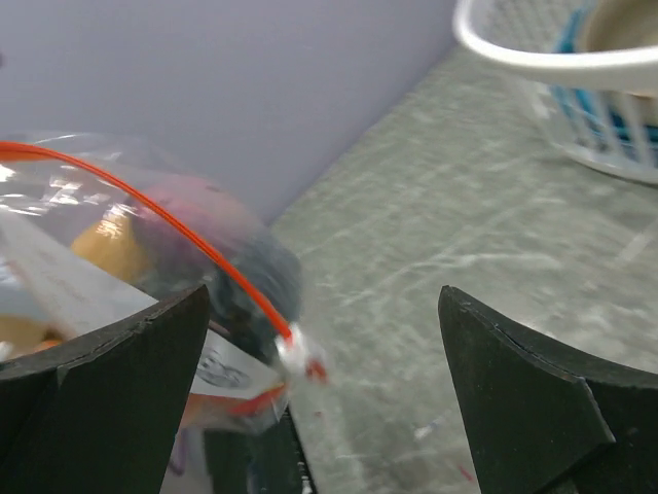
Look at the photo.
<question>Farther one, pixel (631, 364) or pixel (547, 157)?</question>
<answer>pixel (547, 157)</answer>
<question>quick q: pixel (73, 277) farther from cam than pixel (140, 420)? Answer yes or no.</question>
<answer>yes</answer>
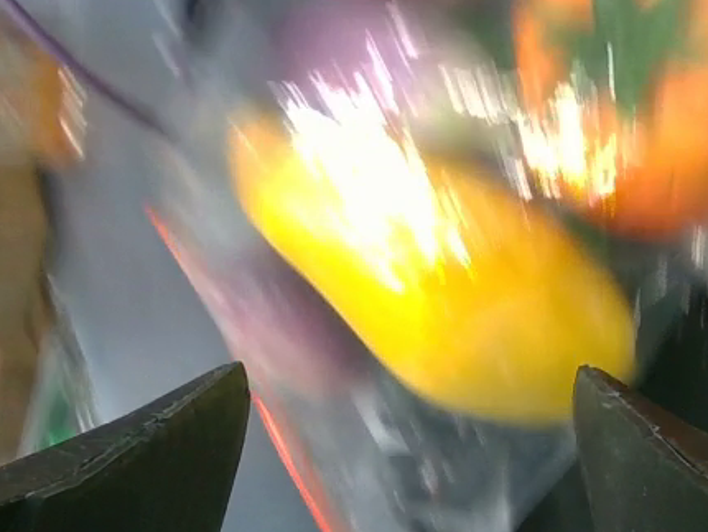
<question>Farther one, pixel (102, 376) or pixel (641, 468)?</question>
<answer>pixel (102, 376)</answer>
<question>quick q: pixel (516, 322) farther from cam than pixel (109, 262)? Answer yes or no.</question>
<answer>no</answer>
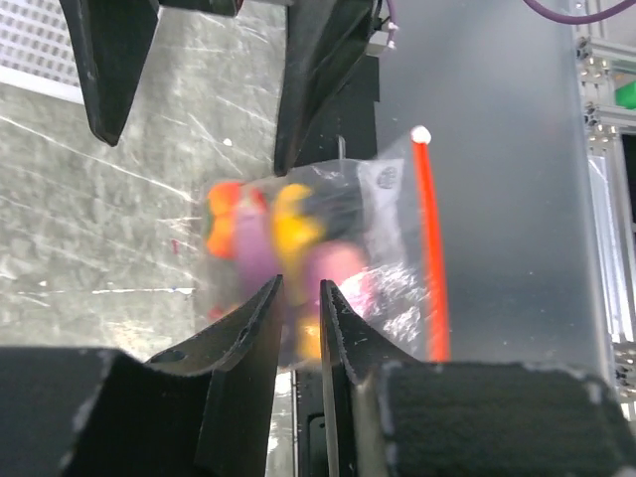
<question>Farther one, pixel (538, 423) or pixel (40, 118)?</question>
<answer>pixel (40, 118)</answer>
<question>quick q: pixel (204, 126) farther from cam than pixel (486, 284)? Answer yes or no.</question>
<answer>no</answer>
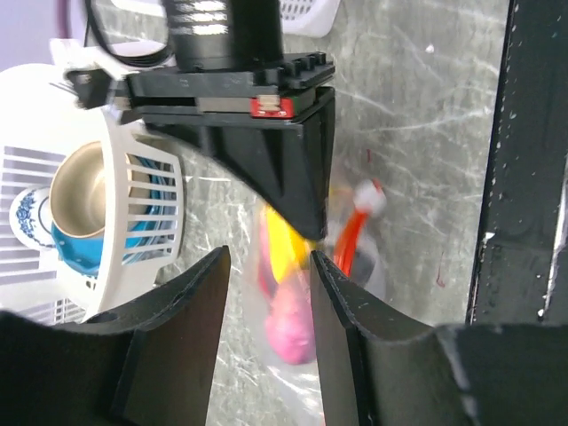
<question>Farther one, pixel (86, 200) or pixel (543, 310)?</question>
<answer>pixel (86, 200)</answer>
<question>quick q: pixel (142, 81) farther from cam than pixel (62, 213)? Answer yes or no.</question>
<answer>no</answer>
